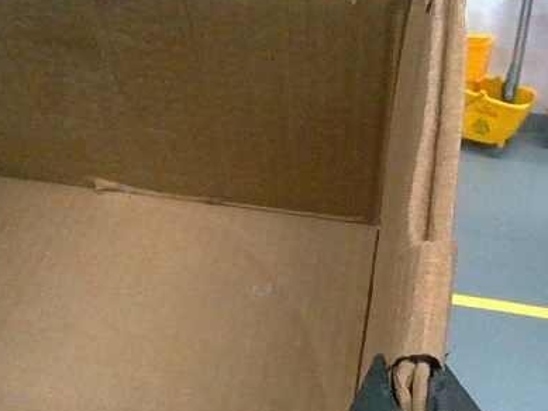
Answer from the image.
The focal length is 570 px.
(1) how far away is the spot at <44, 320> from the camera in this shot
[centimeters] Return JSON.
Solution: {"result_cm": 31.5}
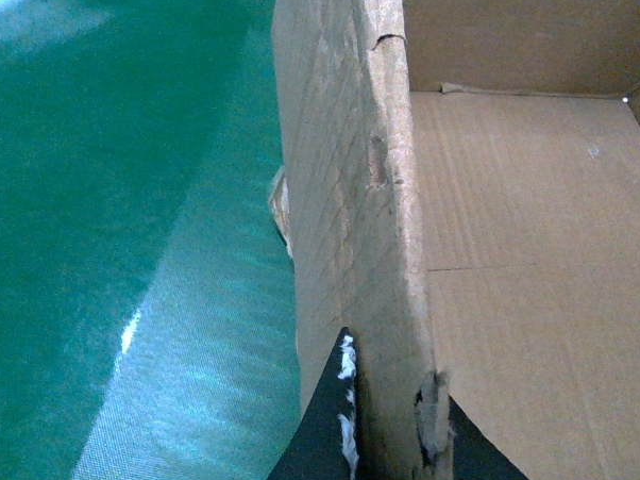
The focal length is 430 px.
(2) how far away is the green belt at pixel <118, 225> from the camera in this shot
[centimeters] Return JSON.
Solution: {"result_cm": 31.4}
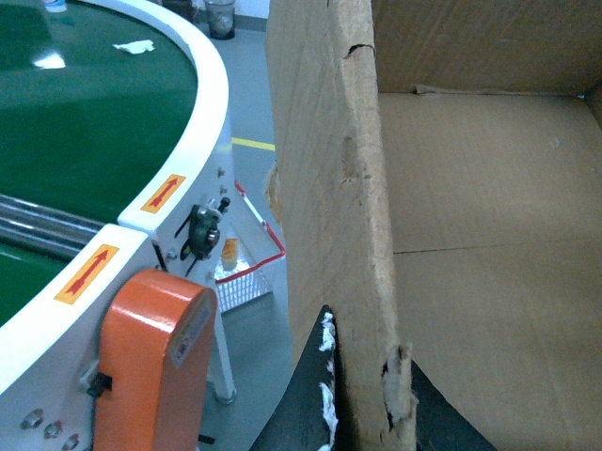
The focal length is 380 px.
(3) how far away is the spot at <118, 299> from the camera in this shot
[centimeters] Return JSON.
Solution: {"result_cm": 43.2}
